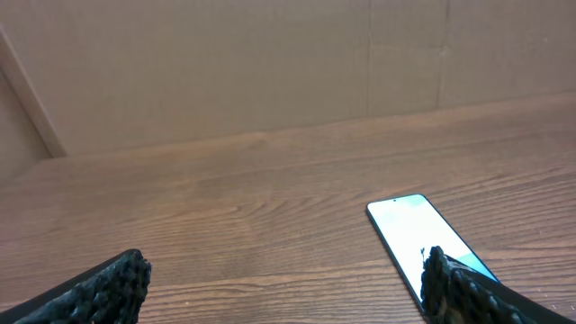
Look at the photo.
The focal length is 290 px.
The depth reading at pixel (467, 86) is 59.5 cm.
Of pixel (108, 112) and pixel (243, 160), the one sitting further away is pixel (108, 112).
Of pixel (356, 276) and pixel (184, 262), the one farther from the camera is pixel (184, 262).
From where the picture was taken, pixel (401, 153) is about 47.3 cm away.
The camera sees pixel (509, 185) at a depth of 37.1 cm.
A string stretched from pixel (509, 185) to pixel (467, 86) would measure 30.2 cm.
